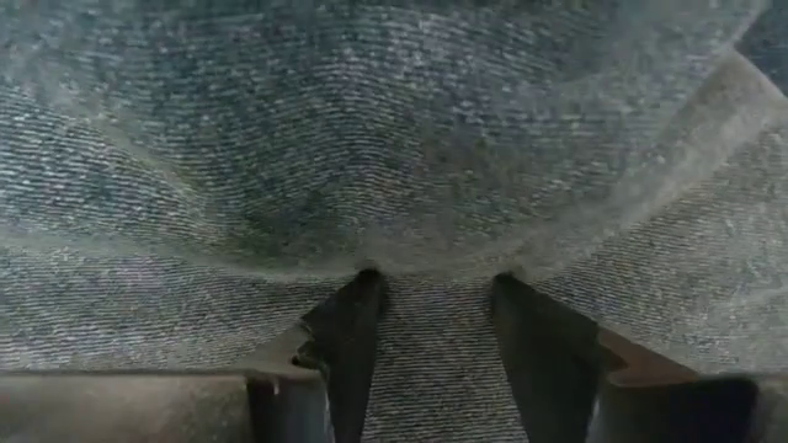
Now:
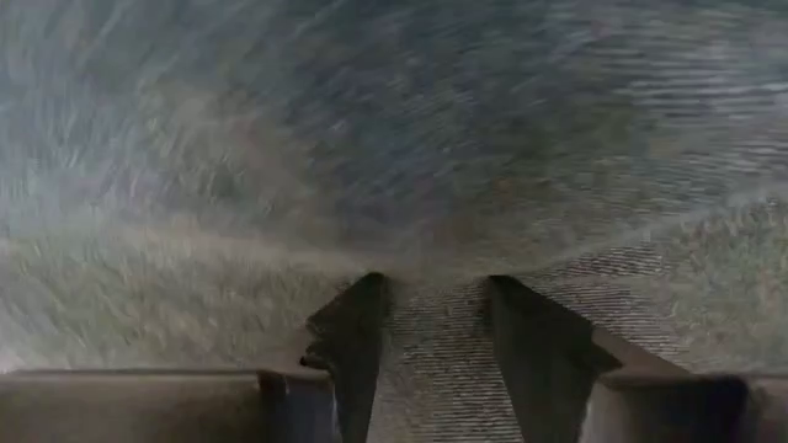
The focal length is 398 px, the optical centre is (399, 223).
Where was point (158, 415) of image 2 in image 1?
on the gripper
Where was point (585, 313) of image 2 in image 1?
on the gripper
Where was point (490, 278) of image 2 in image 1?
on the gripper
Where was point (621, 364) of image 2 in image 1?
on the gripper
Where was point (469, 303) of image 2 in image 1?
moved
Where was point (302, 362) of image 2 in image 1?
on the gripper
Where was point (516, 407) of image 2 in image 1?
on the gripper
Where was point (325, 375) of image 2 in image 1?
on the gripper
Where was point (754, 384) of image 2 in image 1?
on the gripper
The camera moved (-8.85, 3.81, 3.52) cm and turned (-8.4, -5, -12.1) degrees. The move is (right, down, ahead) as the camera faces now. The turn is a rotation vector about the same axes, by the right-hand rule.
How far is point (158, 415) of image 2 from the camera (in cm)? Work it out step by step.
In image 1: it moves with the camera, so can't triangulate
Depth by eye ≈ 3.4 cm
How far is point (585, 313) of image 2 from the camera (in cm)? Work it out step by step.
In image 1: it moves with the camera, so can't triangulate
Depth by eye ≈ 10.4 cm
